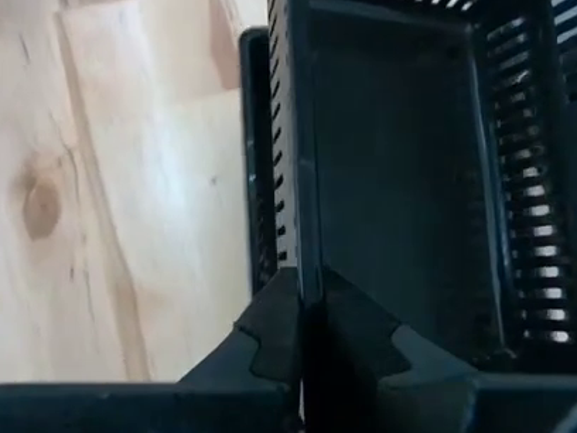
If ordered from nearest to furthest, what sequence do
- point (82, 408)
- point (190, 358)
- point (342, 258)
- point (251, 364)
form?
1. point (82, 408)
2. point (251, 364)
3. point (342, 258)
4. point (190, 358)

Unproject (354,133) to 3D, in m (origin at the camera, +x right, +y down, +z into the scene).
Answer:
(0.028, -0.035, 0.195)

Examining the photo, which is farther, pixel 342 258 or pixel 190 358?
pixel 190 358

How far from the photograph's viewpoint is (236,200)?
220mm

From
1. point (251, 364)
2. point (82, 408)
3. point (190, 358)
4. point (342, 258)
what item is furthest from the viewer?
point (190, 358)

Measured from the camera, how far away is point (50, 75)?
0.22 meters

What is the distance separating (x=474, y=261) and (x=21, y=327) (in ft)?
0.66

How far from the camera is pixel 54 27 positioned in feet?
0.73

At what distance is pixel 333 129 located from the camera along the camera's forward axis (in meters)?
0.19

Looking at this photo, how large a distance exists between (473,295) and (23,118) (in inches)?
8.73

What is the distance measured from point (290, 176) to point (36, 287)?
0.15m

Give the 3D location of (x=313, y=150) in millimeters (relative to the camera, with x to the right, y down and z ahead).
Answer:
(6, -15, 107)

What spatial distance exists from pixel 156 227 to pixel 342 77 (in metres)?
0.11

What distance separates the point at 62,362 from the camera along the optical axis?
19.6 centimetres

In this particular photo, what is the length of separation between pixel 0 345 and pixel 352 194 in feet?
0.54

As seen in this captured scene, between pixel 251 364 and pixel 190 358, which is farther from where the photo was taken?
pixel 190 358

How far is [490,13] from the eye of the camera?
0.700ft

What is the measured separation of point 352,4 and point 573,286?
148mm

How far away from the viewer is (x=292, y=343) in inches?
2.70

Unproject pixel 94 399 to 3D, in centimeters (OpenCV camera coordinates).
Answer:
(-1.4, 1.4, 3.3)

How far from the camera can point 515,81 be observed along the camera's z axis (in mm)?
204

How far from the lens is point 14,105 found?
0.21m
